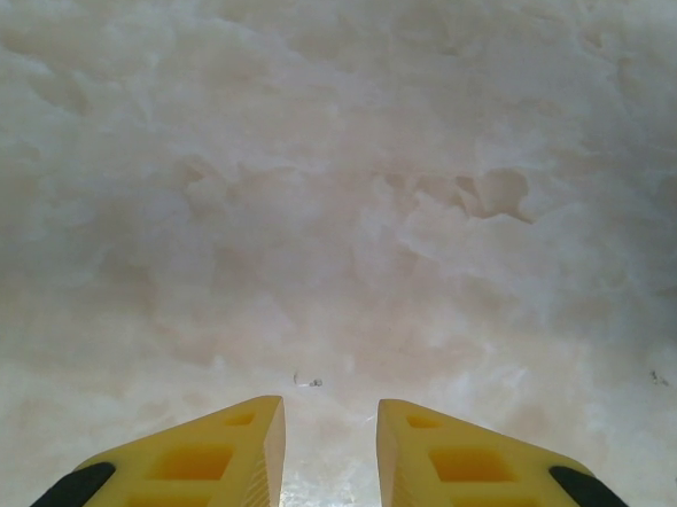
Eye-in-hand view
Q: distance camera the surface at x=232, y=480
A: 6.0 cm
Q: Estimate the camera's range to the surface at x=650, y=32.
A: 25.8 cm
Q: Tell me how far it is between the surface at x=248, y=329 and the surface at x=628, y=389.
A: 19.6 cm
Q: Would you say the surface at x=583, y=44 or the surface at x=248, y=329 is farther from the camera?
A: The surface at x=583, y=44
